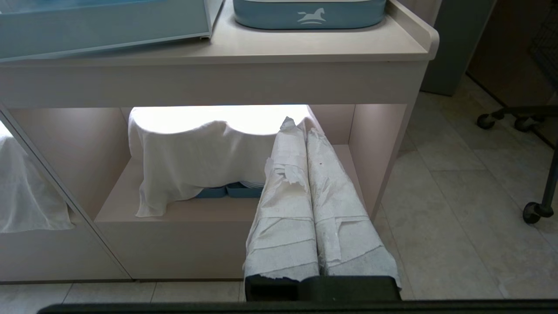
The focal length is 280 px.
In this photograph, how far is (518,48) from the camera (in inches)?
71.72

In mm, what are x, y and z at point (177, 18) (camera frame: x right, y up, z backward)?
(-185, 246, -506)

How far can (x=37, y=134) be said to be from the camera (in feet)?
2.17

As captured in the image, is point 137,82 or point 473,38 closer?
point 137,82

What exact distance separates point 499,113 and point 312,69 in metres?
1.73

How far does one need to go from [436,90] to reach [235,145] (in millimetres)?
1876

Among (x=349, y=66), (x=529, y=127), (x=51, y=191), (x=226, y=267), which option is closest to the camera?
(x=349, y=66)

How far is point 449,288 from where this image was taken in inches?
42.90

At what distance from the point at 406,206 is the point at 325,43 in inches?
42.12

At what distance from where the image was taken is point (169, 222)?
33.37 inches

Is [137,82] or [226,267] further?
[226,267]

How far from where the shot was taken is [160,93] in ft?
1.83

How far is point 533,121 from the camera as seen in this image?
1737mm

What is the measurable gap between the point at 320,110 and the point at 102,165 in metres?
0.74

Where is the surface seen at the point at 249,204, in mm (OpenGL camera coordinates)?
(-97, -150, -885)

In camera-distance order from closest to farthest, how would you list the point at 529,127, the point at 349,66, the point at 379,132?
the point at 349,66 → the point at 379,132 → the point at 529,127

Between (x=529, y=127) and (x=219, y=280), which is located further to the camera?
(x=529, y=127)

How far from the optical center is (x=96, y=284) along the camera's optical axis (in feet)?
3.63

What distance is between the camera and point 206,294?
107.7 cm

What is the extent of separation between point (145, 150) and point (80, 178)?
0.20 m

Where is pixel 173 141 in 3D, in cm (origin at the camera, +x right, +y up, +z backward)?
(-29.0, 4.0, -77.0)

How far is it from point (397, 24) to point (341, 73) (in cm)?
21.3

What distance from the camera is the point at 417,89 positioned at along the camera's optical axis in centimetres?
55.9
